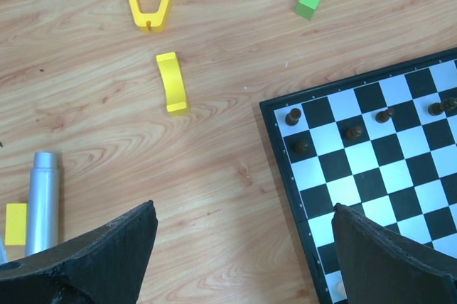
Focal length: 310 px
Estimate the distance between the fingertips and the silver cylinder. about 12.8 inches
The board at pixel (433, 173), left of the hand or right of it? right
What's the approach distance from the fingertips to the board? about 6.5 inches
